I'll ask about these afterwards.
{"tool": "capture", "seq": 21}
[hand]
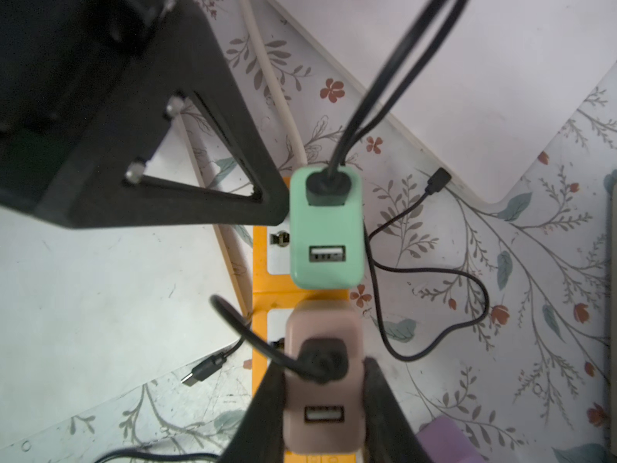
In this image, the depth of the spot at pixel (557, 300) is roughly 15.6 cm.
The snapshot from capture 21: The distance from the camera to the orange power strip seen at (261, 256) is 13.0 cm.
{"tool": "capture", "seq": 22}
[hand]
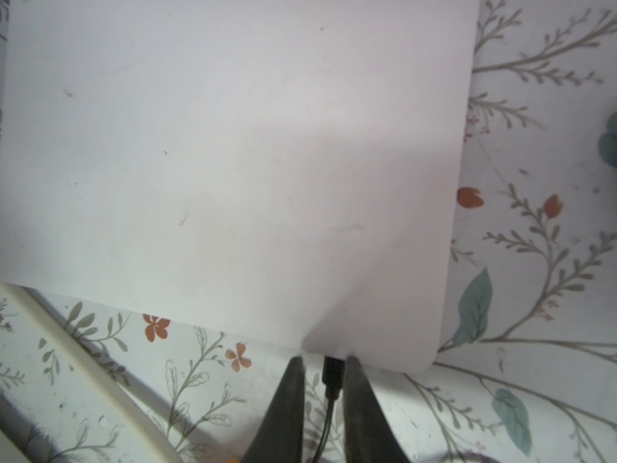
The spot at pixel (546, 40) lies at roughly 8.6 cm from the camera.
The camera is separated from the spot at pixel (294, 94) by 9.2 cm.
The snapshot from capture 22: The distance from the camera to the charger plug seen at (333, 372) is 10.0 cm.
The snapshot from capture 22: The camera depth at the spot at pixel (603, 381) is 8.5 cm.
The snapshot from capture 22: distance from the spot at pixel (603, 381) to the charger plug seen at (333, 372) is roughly 9.5 cm
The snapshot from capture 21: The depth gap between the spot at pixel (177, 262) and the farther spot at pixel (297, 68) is 2.7 cm.
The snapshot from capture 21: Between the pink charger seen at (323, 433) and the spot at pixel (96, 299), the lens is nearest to the pink charger seen at (323, 433).
